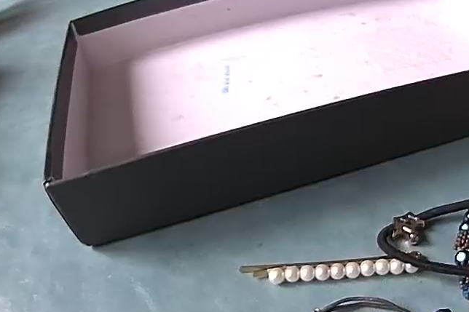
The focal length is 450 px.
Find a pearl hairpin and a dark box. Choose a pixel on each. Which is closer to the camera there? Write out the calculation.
Pearl hairpin: at (279, 274), depth ≈ 16.3 cm
Dark box: at (206, 97), depth ≈ 24.9 cm
Depths: 16.3 < 24.9
Closer to the camera: pearl hairpin
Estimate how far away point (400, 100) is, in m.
0.17
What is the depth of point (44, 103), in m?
0.28
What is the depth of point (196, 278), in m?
0.17
